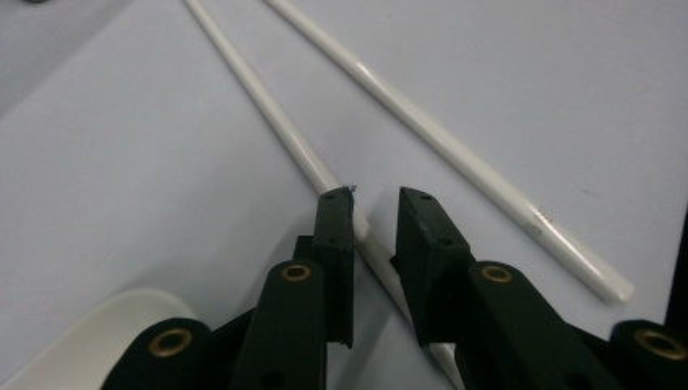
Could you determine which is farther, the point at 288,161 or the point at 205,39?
the point at 205,39

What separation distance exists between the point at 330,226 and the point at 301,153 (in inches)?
2.27

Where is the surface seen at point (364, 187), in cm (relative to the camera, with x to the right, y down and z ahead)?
(0.7, -0.3, 12.5)

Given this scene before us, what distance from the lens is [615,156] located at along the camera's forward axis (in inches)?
5.11

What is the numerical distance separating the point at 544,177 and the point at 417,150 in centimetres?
4.6

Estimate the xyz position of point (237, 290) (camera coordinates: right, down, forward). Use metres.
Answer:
(-0.034, 0.030, 0.111)

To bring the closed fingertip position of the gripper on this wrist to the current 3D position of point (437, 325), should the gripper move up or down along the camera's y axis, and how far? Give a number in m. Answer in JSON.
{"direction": "down", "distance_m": 0.019}

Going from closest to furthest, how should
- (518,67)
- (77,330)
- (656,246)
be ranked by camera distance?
(77,330), (656,246), (518,67)

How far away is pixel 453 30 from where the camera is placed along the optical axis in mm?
153

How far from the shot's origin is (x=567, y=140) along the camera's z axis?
13.2cm

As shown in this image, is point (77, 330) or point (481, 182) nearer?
point (77, 330)

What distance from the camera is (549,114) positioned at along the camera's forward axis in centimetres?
13.7

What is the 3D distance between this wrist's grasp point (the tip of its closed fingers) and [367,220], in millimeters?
7

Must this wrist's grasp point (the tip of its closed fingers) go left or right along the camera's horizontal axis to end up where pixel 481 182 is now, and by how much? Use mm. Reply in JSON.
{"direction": "right", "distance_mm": 39}

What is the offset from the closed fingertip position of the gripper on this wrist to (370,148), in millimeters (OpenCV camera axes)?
(0, -25, 17)

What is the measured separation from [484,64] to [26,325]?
18.5 centimetres

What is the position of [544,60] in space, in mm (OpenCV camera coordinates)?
(84, -56, 147)

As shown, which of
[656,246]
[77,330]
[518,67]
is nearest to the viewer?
[77,330]

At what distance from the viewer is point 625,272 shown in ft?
0.373

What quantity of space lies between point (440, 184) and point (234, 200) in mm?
73

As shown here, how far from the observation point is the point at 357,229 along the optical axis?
112 mm

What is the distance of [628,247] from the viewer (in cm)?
11.7

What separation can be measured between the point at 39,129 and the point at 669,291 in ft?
0.745

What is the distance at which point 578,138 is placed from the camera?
0.435 ft

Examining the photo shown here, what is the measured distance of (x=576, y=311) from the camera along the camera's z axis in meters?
0.109

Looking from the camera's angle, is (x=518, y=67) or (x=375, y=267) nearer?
(x=375, y=267)

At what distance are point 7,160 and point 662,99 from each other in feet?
0.824
